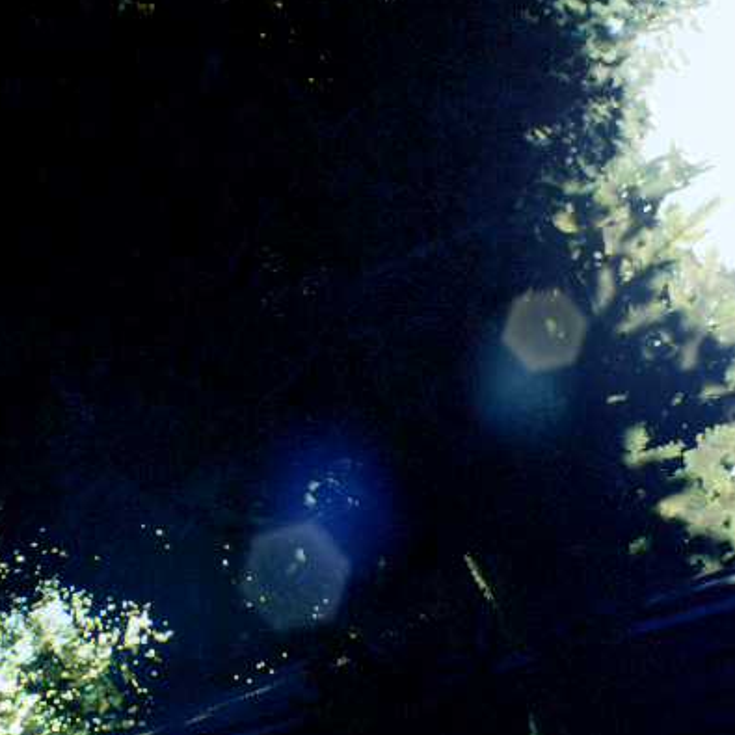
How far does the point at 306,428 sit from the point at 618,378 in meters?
5.62

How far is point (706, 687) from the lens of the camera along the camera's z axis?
403cm

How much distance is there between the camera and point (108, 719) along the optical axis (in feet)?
64.4

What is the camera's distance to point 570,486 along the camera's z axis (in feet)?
18.1

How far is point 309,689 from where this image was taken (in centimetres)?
551

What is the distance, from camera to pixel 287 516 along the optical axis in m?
5.48

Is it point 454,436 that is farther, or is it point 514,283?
point 514,283

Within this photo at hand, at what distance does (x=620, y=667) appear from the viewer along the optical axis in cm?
363

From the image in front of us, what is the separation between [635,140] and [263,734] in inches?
263

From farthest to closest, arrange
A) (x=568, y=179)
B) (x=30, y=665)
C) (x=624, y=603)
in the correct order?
(x=30, y=665) > (x=568, y=179) > (x=624, y=603)

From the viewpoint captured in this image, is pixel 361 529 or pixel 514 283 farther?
pixel 514 283

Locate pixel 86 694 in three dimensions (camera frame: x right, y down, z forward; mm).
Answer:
(-16788, 19686, 35891)

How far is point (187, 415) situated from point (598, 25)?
5156 mm

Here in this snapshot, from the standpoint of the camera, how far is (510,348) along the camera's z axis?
624 centimetres

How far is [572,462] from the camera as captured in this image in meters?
5.00

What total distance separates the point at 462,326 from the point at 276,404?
2114 mm

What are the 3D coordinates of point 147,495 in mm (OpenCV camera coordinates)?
(-2027, 1213, 5720)

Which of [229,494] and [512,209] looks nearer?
[512,209]

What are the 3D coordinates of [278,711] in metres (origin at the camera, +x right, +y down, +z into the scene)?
(-0.72, 2.75, 4.60)

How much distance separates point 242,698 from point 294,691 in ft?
5.92

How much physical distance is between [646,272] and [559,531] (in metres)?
2.57

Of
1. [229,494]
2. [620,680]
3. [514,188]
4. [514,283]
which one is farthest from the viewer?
[229,494]

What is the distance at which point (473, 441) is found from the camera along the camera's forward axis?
6575 mm
